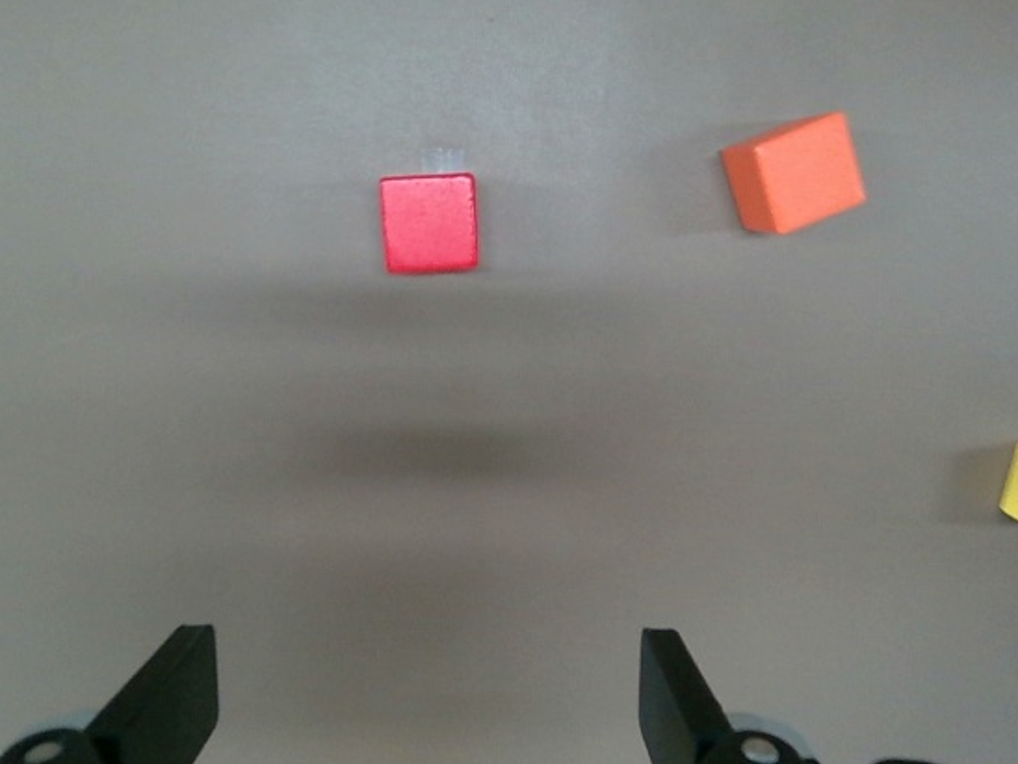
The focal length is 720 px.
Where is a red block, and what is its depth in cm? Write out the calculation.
Location: (430, 210)
Endpoints: (429, 175), (429, 272)
Apparent size = 272 − 175 = 97 px
Real size ≈ 5.0 cm
Distance from the camera = focal length × real size ÷ apparent size = 720 × 5.0 ÷ 97 = 37.1 cm
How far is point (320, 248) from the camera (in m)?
0.419
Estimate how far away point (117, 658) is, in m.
0.480
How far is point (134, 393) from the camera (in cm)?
43.5
